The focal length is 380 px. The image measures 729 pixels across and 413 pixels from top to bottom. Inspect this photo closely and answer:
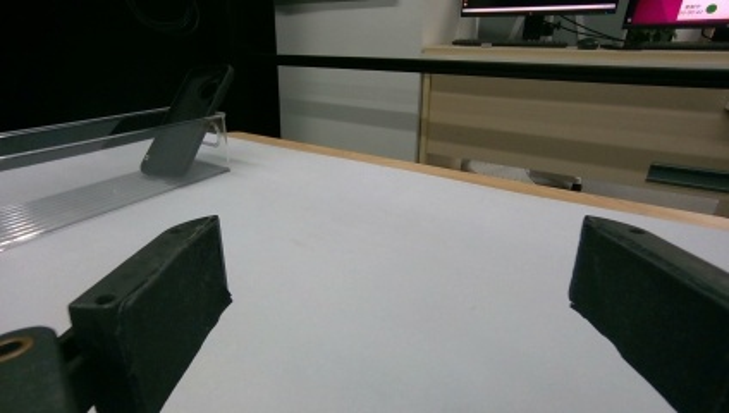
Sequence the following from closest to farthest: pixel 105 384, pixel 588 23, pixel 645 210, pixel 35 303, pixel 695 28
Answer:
pixel 105 384 < pixel 35 303 < pixel 645 210 < pixel 695 28 < pixel 588 23

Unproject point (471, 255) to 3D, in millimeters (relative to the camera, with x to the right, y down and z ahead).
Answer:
(87, 40, 301)

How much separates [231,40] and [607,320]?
164.2 cm

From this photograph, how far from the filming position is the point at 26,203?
31.7 centimetres

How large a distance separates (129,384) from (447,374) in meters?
0.170

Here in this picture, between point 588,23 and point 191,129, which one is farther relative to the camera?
point 588,23

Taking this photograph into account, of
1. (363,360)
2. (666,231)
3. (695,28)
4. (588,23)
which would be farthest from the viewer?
(588,23)

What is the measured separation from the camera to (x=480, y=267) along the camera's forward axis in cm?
28.6

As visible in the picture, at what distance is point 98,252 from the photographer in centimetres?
30.2

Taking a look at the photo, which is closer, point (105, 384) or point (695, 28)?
point (105, 384)

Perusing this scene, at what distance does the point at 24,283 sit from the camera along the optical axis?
26.3 cm

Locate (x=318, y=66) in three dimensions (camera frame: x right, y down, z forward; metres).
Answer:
(-0.161, -0.504, 1.345)

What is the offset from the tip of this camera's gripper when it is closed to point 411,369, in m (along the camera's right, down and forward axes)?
(0.017, 0.080, 0.085)

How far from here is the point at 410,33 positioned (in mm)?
1428

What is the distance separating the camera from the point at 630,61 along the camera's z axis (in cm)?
111.1

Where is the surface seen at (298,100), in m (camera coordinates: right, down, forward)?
(-0.320, -0.515, 1.826)

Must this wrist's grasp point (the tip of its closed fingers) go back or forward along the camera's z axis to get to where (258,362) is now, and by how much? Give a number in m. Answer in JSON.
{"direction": "forward", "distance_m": 0.089}

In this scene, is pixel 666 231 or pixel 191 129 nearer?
pixel 666 231

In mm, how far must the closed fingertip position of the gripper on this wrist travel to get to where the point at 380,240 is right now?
212

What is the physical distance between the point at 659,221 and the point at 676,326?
363mm

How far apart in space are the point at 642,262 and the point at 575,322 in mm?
178

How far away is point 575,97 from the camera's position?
4.139ft

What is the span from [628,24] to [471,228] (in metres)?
1.583

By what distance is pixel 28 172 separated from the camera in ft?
1.027

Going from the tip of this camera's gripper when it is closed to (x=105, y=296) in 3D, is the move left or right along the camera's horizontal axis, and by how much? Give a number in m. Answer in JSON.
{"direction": "left", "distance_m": 0.049}

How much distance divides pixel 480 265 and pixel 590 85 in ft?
4.035

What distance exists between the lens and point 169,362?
6.7 centimetres
